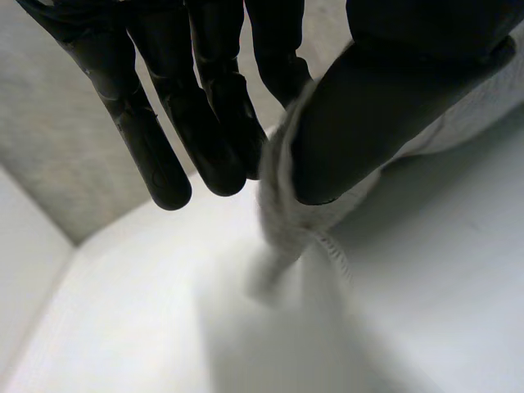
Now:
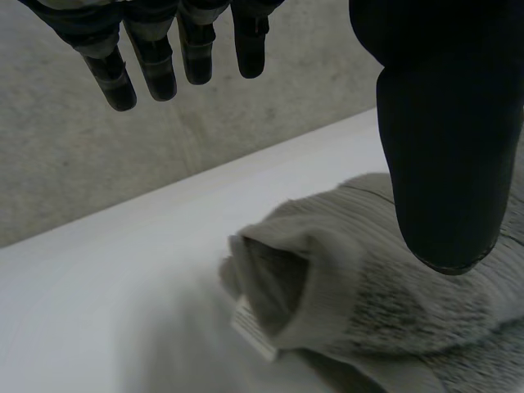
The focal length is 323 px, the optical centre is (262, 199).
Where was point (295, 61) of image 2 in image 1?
out of view
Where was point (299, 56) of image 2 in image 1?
out of view
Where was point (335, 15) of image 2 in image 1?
out of view
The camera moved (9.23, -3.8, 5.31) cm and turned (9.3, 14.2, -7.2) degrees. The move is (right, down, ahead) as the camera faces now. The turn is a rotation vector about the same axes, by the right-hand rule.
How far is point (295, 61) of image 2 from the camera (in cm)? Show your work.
Same point in image 1: out of view, so can't triangulate
Depth ≈ 73.7 cm
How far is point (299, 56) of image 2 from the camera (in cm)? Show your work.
Same point in image 1: out of view, so can't triangulate
Depth ≈ 73.8 cm
